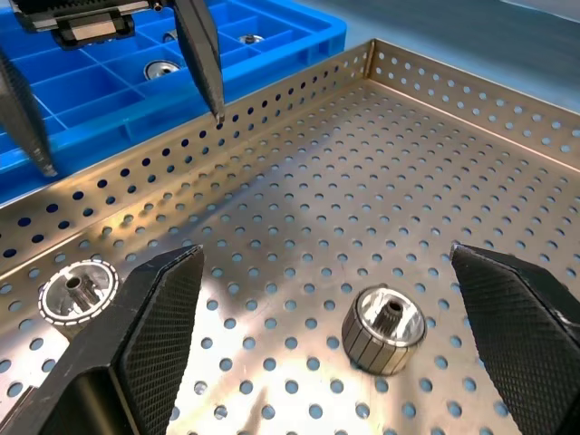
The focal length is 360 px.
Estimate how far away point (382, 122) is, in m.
0.32
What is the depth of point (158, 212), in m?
0.24
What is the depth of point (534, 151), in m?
0.30
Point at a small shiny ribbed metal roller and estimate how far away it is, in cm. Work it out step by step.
Pixel: (383, 326)
Edge pixels: (358, 365), (404, 296)
Apparent size = √((404 - 358)² + (365 - 296)²) = 83 px
Physical size ≈ 4.0 cm
Distance from the camera = focal length × physical size / apparent size = 360 × 4.0 / 83 = 17.3 cm
